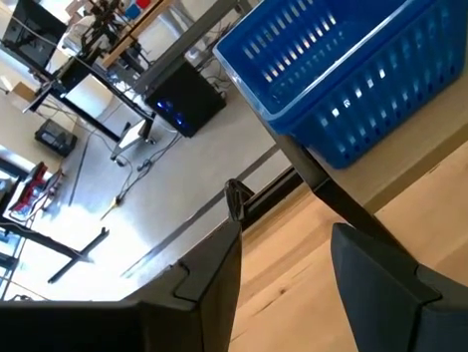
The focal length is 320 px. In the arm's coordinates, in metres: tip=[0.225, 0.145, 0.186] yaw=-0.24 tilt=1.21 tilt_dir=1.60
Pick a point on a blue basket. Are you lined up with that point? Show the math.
Blue basket: pixel (351, 69)
Where the gripper would land if it went straight down: below the image
Gap right in the image ≈ 0.038 m
Gap up in the image ≈ 0.072 m
Image right, in the arm's axes = (cos(yaw), sin(yaw)) = (cos(-0.24), sin(-0.24)) = (0.971, -0.238)
Image up, in the arm's axes = (-sin(yaw), cos(yaw)) = (0.238, 0.971)
Move = gap right × image right + gap up × image up = 0.038 × (0.971, -0.238) + 0.072 × (0.238, 0.971) = (0.054, 0.061) m
Goal = tip + move = (0.225, 0.145) + (0.054, 0.061) = (0.279, 0.206) m
Length of the move = √(0.054² + 0.061²) = 0.081 m
Lined up (within 0.02 m)? 0.081 ≥ 0.02, so no
